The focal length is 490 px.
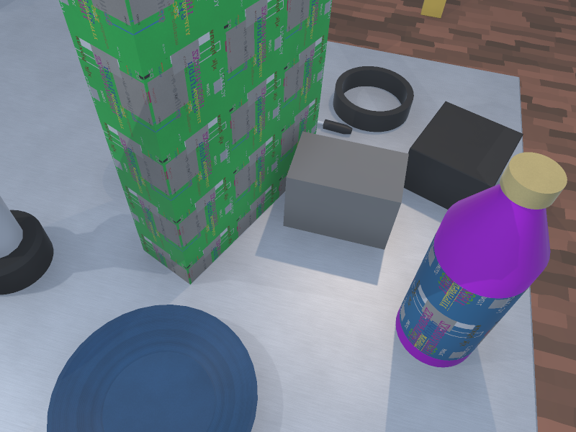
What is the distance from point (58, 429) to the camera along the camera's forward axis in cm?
33.3

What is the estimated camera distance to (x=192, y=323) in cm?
38.8

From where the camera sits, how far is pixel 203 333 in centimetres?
38.6

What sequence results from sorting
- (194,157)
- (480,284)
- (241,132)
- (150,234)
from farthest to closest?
(150,234)
(241,132)
(194,157)
(480,284)

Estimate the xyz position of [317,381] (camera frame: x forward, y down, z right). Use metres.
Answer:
(0.382, 0.129, 0.023)

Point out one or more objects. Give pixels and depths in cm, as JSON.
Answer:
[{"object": "box", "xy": [458, 155], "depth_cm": 46.5}, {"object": "plug", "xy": [335, 127], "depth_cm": 54.9}, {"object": "block", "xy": [344, 189], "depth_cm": 41.2}]

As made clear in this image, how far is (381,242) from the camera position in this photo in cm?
45.3

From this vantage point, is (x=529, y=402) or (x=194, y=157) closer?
(x=194, y=157)

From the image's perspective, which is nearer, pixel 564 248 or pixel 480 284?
pixel 480 284

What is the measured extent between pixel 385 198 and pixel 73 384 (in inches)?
10.99

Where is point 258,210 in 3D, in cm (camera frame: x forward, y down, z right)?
(46.7, -0.5, -2.9)

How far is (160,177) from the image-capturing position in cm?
32.3

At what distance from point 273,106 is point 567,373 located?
129.2 cm

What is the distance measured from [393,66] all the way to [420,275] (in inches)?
14.86

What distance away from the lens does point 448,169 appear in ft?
1.51

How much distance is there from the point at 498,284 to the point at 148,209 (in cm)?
25.1

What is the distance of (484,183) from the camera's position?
0.45 meters

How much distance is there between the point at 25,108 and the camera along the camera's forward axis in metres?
0.56
